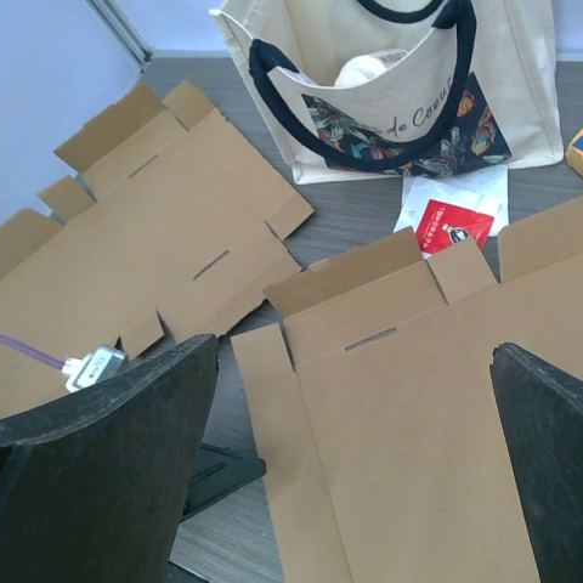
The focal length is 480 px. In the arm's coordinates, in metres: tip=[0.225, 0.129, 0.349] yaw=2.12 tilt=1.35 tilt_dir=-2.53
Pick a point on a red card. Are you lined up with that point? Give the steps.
Red card: at (447, 224)
Where the gripper would land if it went straight down: (461, 470)
Error right in the picture ≈ 0.008 m (measured in the arm's xy plane; from this camera angle, the point appears left of the landing spot)
Error up in the picture ≈ 0.265 m
Picture right, in the arm's axes = (cos(yaw), sin(yaw)) = (cos(2.12), sin(2.12)) = (-0.522, 0.853)
Picture up, in the arm's axes = (-sin(yaw), cos(yaw)) = (-0.853, -0.522)
Move = error right × picture right + error up × picture up = 0.008 × (-0.522, 0.853) + 0.265 × (-0.853, -0.522) = (-0.230, -0.132) m
Goal = tip + move = (0.225, 0.129) + (-0.230, -0.132) = (-0.005, -0.003) m
Distance to move = √((-0.230)² + (-0.132)²) = 0.265 m
Lined up (within 0.02 m)? 0.265 ≥ 0.02, so no
